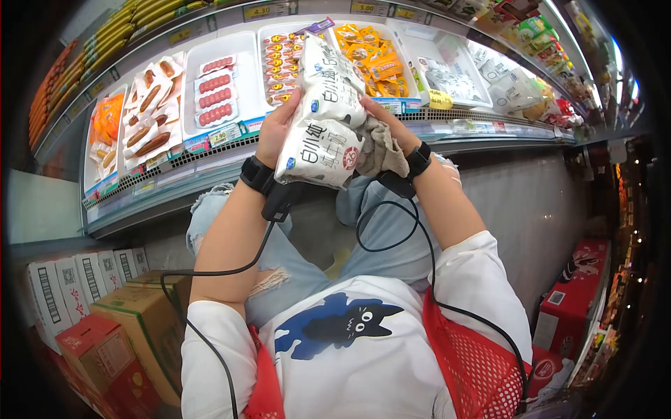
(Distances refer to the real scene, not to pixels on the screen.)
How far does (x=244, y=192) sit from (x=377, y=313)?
24.8 centimetres

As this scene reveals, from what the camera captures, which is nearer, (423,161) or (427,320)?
(427,320)

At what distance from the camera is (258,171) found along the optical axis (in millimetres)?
259

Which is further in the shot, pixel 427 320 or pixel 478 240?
pixel 478 240

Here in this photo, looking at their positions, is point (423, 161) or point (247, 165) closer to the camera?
point (247, 165)

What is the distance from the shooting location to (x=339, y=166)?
0.867 ft

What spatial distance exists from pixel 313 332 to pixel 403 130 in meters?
0.32

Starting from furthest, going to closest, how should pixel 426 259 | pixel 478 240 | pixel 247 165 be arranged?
pixel 426 259 > pixel 478 240 > pixel 247 165

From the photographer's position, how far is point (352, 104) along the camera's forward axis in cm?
24.9

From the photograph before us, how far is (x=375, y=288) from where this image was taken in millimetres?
371

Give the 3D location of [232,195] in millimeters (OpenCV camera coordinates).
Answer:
(-145, -25, 275)

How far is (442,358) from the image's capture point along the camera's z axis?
0.19 meters

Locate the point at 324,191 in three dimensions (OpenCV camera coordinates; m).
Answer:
(-0.052, -0.104, 1.010)

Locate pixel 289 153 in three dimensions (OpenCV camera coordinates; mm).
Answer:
(-50, -65, 221)

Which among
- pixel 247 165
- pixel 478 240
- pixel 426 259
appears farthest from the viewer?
pixel 426 259

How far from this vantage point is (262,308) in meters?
0.37

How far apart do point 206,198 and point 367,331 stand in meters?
0.34

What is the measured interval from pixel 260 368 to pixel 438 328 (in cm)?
25.6

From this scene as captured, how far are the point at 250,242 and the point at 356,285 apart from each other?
0.685 ft

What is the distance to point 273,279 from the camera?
0.38 metres

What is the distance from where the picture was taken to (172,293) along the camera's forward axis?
20.19 inches

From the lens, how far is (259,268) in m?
0.35

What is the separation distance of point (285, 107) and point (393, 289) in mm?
345
